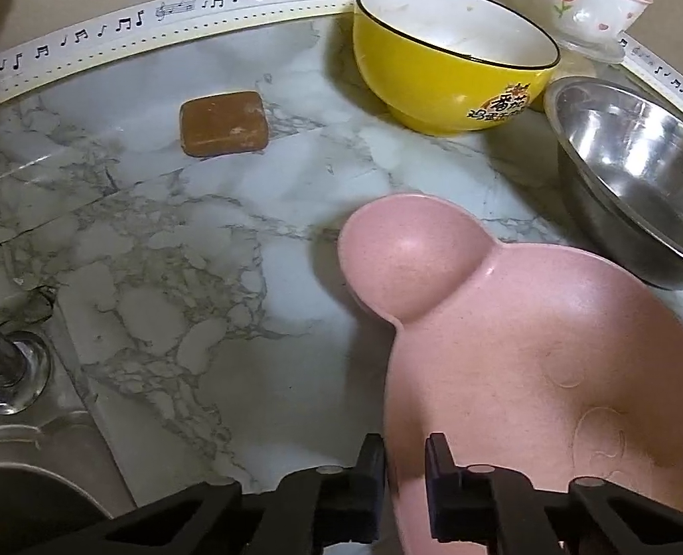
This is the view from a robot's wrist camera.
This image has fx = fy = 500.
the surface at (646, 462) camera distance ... 17.7 centimeters
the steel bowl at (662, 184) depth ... 30.3 centimeters
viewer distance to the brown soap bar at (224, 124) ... 27.5 centimeters
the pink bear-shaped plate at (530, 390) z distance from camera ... 19.6 centimeters
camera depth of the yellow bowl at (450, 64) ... 24.0 centimeters
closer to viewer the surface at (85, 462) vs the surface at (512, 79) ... the surface at (85, 462)
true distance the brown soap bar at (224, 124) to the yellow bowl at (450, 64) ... 12.9 centimeters
